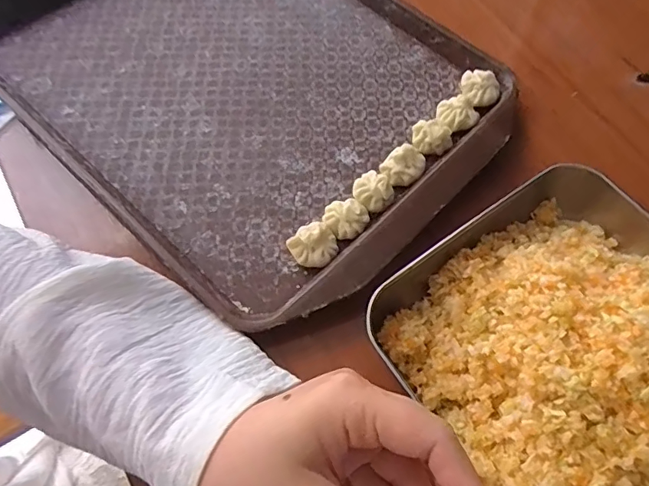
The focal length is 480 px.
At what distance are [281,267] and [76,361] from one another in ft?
0.438

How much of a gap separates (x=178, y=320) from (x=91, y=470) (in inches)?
9.26

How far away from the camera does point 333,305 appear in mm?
296

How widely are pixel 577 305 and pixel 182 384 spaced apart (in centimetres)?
21.1

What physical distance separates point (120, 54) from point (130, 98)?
53 millimetres

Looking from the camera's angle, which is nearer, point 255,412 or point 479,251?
point 255,412

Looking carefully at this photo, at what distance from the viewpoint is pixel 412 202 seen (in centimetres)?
32.1

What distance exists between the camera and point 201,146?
382 millimetres

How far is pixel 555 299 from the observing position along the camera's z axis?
0.253 meters

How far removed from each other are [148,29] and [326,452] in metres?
0.405

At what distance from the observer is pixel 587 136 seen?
0.384 metres

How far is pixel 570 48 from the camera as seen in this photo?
0.413m

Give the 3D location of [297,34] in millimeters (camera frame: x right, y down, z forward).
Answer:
(-23, -189, 443)

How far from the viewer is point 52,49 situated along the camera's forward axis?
17.28 inches

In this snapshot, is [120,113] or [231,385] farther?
[120,113]

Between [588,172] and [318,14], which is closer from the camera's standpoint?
[588,172]

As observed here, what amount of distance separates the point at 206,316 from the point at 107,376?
3.02 inches

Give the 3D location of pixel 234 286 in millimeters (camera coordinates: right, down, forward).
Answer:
(-59, 30, 328)

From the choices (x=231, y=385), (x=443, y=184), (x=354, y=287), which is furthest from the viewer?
(x=443, y=184)

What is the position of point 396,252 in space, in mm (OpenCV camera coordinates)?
(48, 7, 307)

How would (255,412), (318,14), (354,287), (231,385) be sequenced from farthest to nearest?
1. (318,14)
2. (354,287)
3. (231,385)
4. (255,412)

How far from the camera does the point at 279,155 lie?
1.233 ft

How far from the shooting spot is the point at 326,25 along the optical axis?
44.7cm
